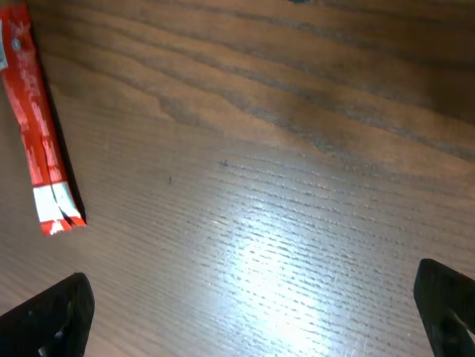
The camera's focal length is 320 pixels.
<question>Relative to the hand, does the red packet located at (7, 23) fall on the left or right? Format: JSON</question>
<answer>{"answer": "left"}</answer>
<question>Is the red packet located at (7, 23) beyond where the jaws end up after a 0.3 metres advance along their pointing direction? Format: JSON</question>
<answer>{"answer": false}</answer>
